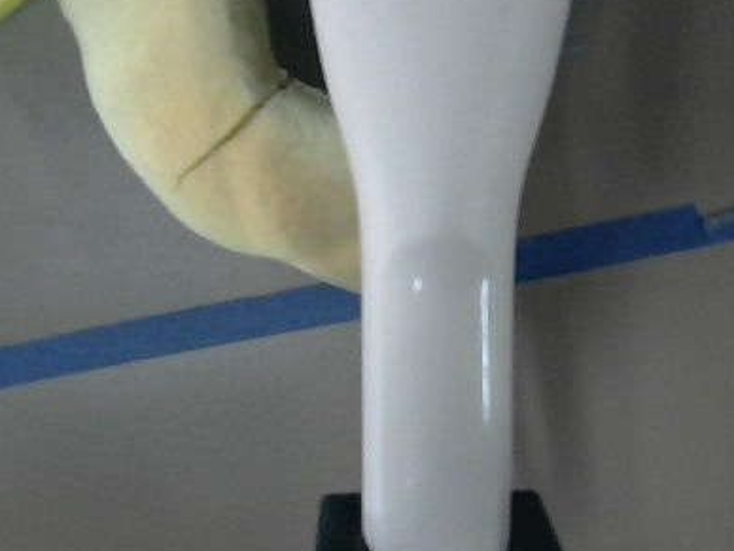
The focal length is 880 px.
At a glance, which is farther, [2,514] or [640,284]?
[2,514]

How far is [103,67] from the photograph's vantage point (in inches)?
6.30

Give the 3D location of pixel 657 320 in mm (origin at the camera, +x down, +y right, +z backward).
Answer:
(10, 63, -192)

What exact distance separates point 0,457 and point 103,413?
0.029m

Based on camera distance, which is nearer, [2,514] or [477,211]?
[477,211]

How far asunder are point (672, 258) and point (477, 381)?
7.4 centimetres

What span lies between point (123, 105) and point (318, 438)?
0.089m

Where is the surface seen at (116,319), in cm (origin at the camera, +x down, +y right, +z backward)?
(1.0, -5.6, -19.6)

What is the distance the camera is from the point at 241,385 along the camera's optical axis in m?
0.202

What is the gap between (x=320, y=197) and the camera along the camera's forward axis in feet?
0.550

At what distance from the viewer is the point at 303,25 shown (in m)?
0.171

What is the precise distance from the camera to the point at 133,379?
20.2 cm

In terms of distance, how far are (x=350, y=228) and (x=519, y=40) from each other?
0.060 meters

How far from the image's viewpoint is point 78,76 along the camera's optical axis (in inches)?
6.92

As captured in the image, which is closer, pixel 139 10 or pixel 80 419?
pixel 139 10

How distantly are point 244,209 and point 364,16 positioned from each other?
0.058 meters

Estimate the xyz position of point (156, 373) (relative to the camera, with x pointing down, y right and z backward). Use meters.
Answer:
(0.022, -0.048, -0.201)

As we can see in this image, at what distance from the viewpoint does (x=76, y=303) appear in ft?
0.640

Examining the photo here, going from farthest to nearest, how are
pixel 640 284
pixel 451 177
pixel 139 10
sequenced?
pixel 640 284 > pixel 139 10 > pixel 451 177

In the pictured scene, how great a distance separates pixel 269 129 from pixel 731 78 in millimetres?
91

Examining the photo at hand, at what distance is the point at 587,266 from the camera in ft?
0.615

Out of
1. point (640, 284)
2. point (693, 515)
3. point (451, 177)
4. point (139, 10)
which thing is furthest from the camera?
point (693, 515)

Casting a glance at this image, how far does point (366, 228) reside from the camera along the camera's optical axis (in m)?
0.135
